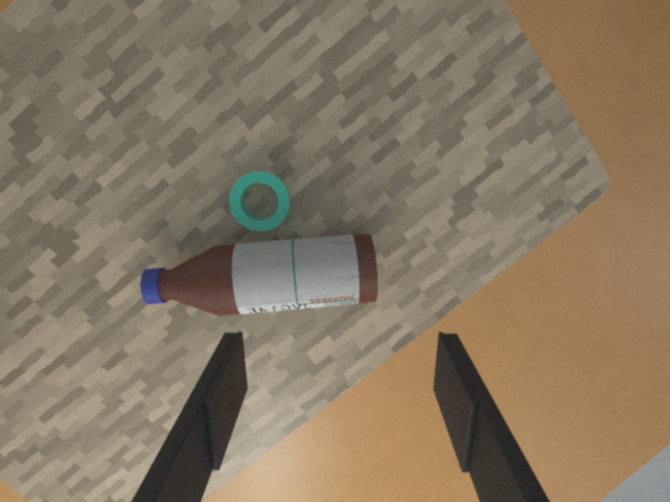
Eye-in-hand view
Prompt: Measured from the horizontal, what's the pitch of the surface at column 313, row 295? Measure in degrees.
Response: 22

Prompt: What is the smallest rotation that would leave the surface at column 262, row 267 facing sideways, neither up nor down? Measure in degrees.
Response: 60

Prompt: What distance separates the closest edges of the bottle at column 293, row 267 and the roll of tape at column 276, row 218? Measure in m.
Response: 0.01

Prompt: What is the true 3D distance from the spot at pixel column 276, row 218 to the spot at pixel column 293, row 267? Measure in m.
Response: 0.05

